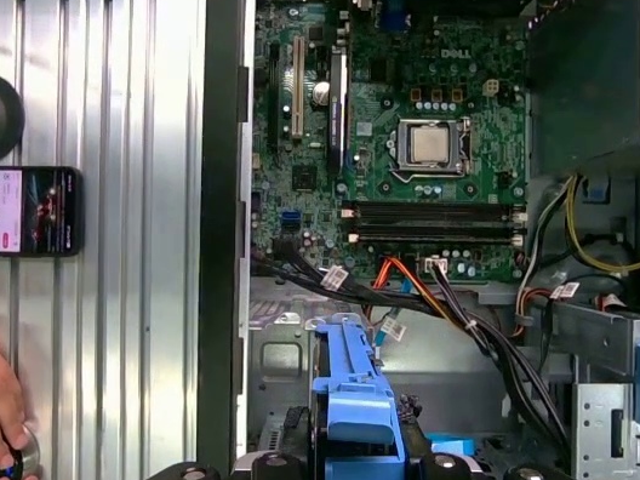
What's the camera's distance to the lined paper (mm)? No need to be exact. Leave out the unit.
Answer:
not in this picture
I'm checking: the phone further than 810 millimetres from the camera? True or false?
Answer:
false
